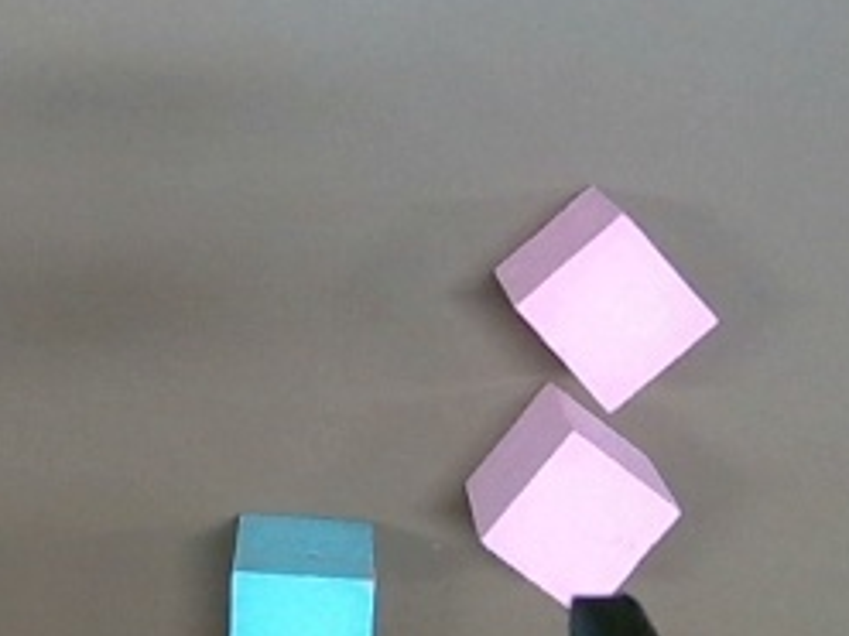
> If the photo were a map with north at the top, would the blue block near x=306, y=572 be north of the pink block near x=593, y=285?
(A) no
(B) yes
A
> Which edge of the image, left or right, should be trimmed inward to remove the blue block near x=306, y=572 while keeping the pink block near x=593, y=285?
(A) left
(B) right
A
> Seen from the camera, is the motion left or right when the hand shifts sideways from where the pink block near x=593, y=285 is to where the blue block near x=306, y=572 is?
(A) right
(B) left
B
